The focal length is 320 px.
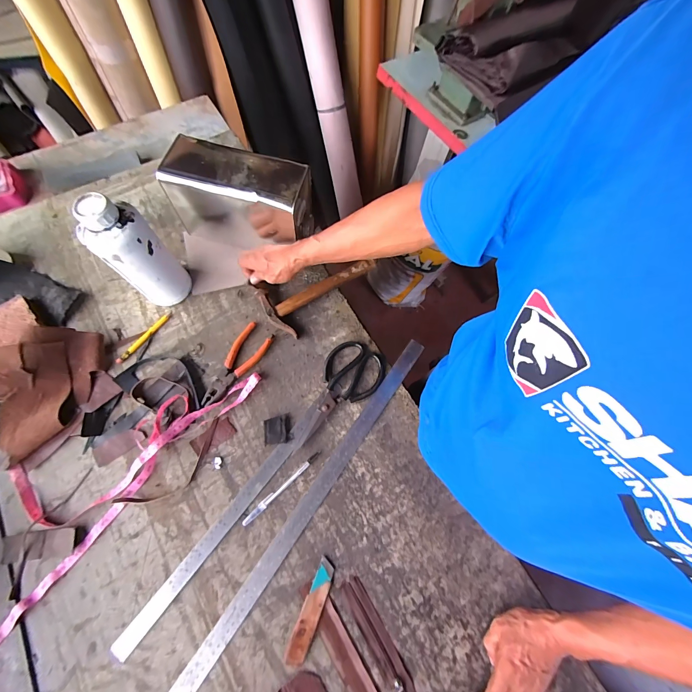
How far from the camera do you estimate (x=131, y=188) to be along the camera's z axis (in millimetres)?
709

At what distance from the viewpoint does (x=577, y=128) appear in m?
0.20

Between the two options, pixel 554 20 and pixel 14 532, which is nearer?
pixel 14 532

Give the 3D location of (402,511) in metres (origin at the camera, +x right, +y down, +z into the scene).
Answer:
(0.091, 0.264, 0.503)

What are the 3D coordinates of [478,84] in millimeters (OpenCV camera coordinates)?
(292, -579, 696)

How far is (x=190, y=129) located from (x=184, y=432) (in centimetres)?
76.2

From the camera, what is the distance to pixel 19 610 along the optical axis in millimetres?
442

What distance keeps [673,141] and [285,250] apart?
448 millimetres

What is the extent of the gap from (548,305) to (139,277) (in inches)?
22.08

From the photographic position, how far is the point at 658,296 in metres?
0.17

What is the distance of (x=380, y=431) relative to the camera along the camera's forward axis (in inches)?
21.27

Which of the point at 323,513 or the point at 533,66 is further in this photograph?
the point at 533,66

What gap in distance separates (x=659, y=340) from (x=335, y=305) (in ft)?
1.62

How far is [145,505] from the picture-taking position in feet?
1.62

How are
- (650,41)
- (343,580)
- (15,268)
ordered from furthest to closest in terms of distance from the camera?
(15,268), (343,580), (650,41)

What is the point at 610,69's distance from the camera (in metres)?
0.18

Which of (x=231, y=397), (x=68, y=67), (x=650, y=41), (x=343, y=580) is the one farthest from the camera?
(x=68, y=67)

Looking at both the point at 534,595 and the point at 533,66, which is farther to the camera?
the point at 533,66

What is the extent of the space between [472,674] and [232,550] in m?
0.38

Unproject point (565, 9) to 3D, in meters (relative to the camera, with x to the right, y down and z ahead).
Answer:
(0.477, -0.730, 0.684)

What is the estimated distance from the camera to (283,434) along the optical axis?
0.53 metres

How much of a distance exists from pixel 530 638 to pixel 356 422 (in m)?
0.36

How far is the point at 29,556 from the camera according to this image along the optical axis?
471 millimetres
